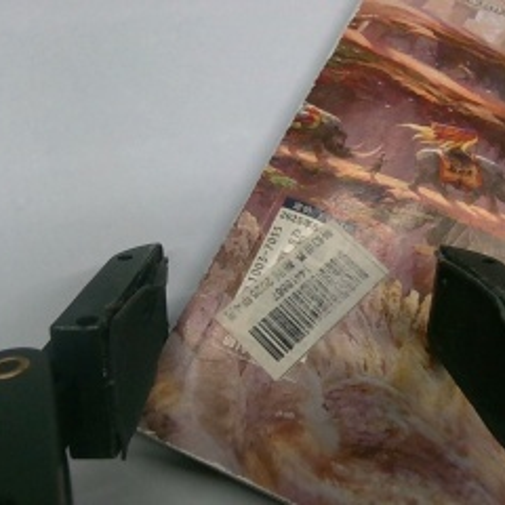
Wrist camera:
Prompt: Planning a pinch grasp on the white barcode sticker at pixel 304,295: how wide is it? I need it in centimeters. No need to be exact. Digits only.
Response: 2

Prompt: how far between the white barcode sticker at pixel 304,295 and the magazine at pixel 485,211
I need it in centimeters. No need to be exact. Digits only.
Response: 6

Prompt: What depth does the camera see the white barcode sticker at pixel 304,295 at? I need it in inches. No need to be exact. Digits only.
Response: 4

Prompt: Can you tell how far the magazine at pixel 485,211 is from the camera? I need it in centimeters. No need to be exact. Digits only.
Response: 13

